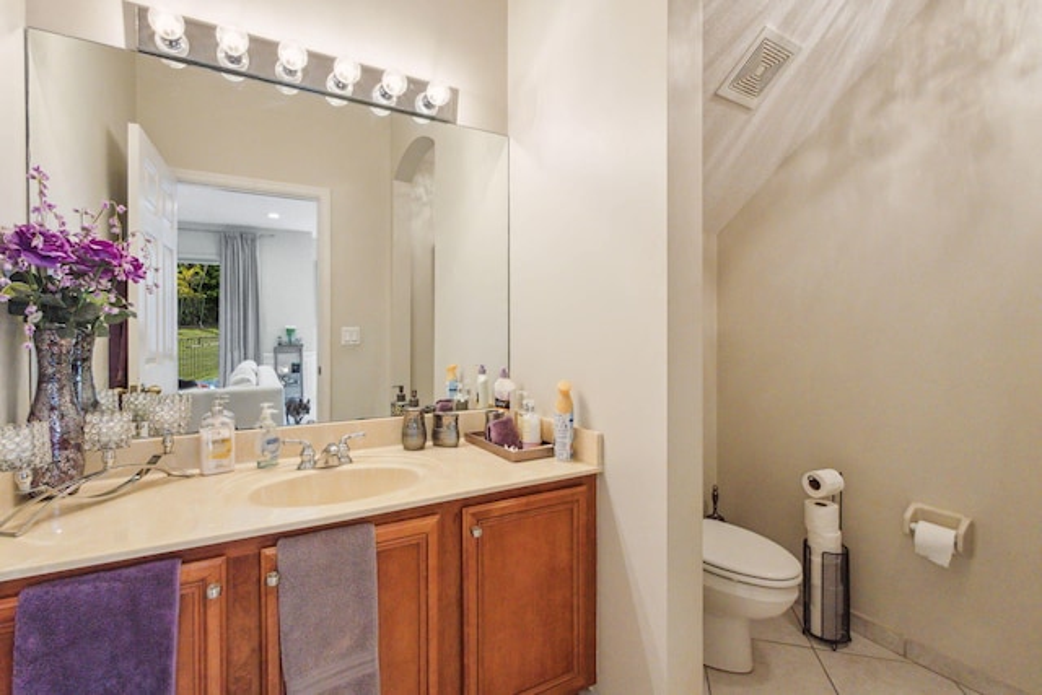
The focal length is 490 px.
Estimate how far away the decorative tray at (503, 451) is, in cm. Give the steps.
Opposite edges: (464, 438), (554, 454)
True size: about 30.3 cm
Apparent size = sqrt((554 - 464)^2 + (454 - 438)^2) = 91 px
Distance from the camera = focal length * true size / apparent size = 490 * 30.3 / 91 = 163.2 cm
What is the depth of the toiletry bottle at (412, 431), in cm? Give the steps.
Opposite edges: (413, 407), (413, 451)
True size: about 15.7 cm
Apparent size = 451 - 407 = 44 px
Distance from the camera = focal length * true size / apparent size = 490 * 15.7 / 44 = 174.8 cm
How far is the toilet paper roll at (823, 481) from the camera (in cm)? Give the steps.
Opposite edges: (801, 483), (845, 483)
True size: about 17.7 cm
Apparent size = 845 - 801 = 44 px
Distance from the camera = focal length * true size / apparent size = 490 * 17.7 / 44 = 197.1 cm
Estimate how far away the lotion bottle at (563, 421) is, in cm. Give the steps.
Opposite edges: (564, 381), (563, 461)
True size: about 25.9 cm
Apparent size = sqrt((564 - 563)^2 + (461 - 381)^2) = 80 px
Distance from the camera = focal length * true size / apparent size = 490 * 25.9 / 80 = 158.6 cm
